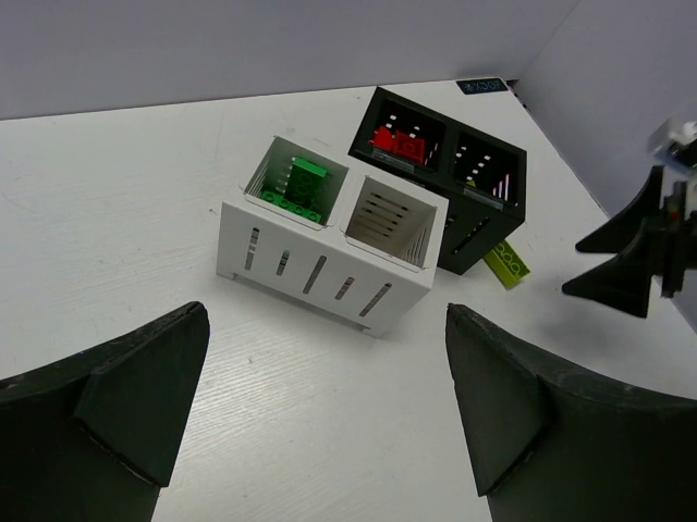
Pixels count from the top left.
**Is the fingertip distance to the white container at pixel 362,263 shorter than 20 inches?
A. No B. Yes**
B.

